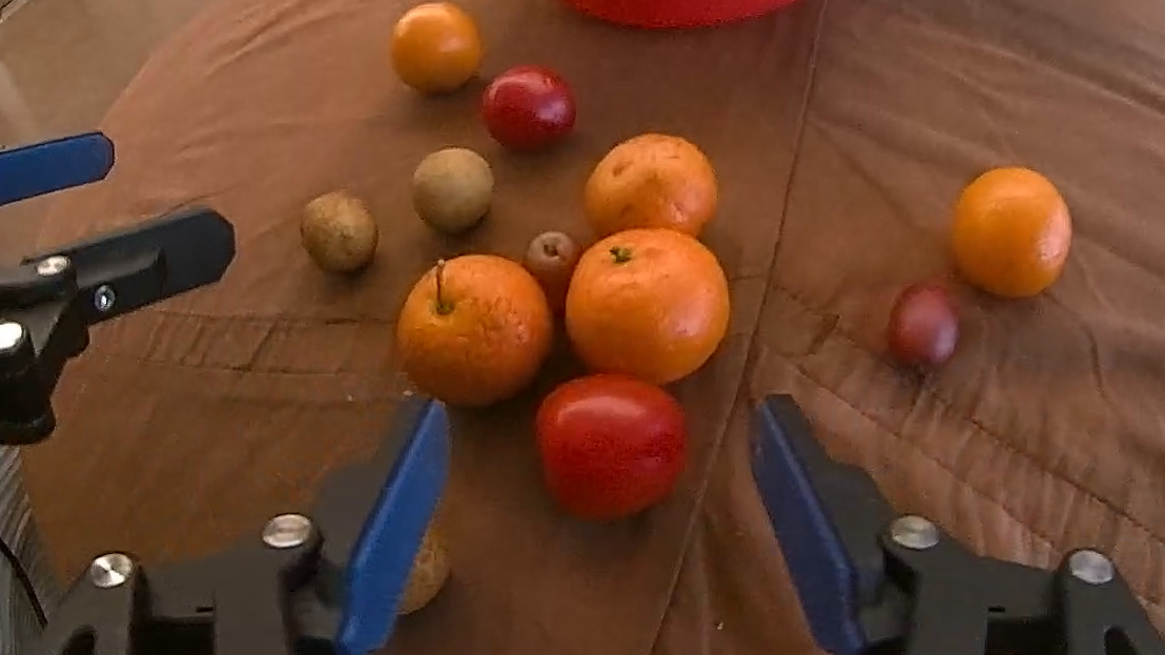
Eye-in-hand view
Operator: What width must the gripper clear to close on the red tomato near (613, 435)? I need it in millimetres. Number only.
Robot: 30
Operator: Give the depth of the small red fruit near (526, 103) relative to the camera. I need it in millimetres. Number only.
Robot: 208
Operator: The small red fruit near (526, 103) — how wide is it in reality? I need it in millimetres. Number only.
Robot: 31
